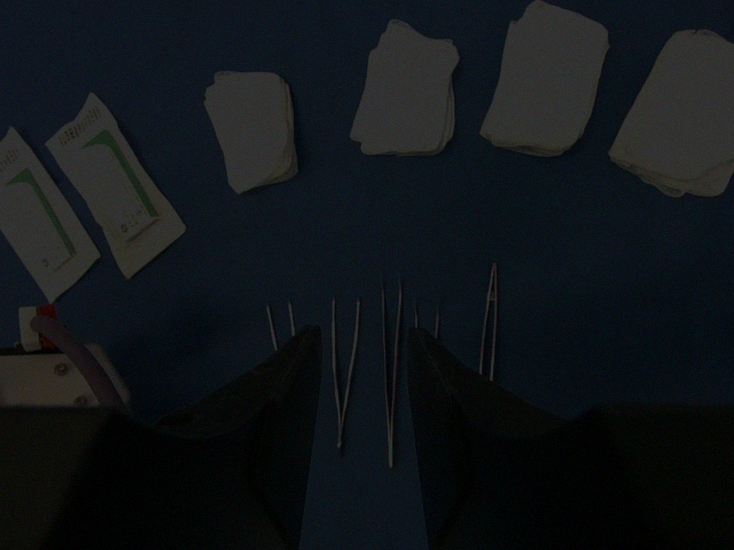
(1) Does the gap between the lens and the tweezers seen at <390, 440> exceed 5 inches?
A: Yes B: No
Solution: A: Yes
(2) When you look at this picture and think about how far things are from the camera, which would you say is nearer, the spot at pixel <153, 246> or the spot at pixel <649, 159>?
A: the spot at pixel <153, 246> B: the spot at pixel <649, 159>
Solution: B: the spot at pixel <649, 159>
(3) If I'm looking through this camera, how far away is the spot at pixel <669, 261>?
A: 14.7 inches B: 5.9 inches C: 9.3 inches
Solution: C: 9.3 inches
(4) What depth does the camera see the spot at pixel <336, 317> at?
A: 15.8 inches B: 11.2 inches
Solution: B: 11.2 inches
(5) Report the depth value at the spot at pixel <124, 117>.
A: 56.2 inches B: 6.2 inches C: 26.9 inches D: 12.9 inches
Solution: D: 12.9 inches
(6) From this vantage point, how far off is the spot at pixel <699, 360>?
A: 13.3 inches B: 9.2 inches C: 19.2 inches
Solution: B: 9.2 inches
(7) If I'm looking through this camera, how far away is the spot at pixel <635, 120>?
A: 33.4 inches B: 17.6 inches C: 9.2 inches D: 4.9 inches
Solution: C: 9.2 inches
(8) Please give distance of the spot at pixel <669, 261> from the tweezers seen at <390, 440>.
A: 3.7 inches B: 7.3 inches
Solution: B: 7.3 inches
